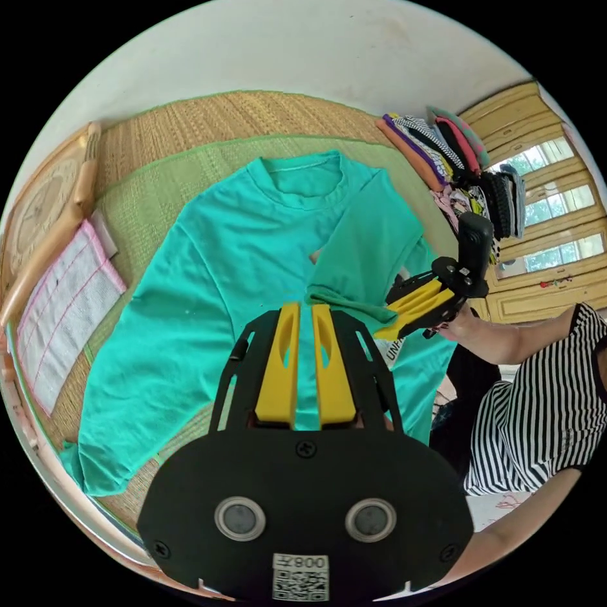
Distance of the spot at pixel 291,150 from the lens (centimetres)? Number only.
39.4
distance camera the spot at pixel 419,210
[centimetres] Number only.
63.1
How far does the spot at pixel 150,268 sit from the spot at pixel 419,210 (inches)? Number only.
36.1
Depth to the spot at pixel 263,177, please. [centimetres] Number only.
32.3
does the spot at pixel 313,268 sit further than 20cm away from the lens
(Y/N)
Y
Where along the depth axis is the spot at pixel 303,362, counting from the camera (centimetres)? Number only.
30.6
